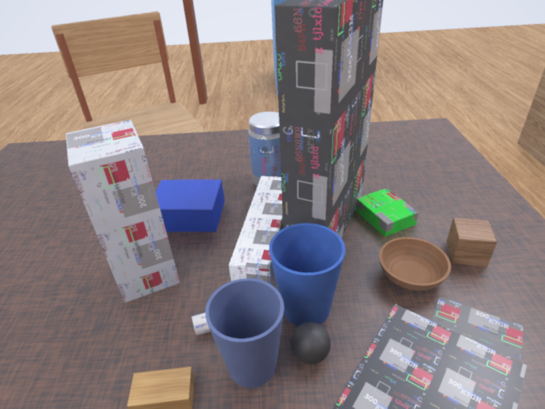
Measure the box at pixel <325, 105> to the cup at pixel <245, 320>, straight line. Answer: 8.7 inches
How far is the box at pixel <325, 105> from me, looking through this camera? Answer: 13.9 inches
How far away from the viewer does the card at pixel <480, 327> sit? Answer: 16.4 inches
Check if point <378, 144> is closer to camera than point <178, 407>. (yes/no) Answer: No
what's the real distance point <536, 345> to the card at pixel <480, 327> Answer: 2.0 inches
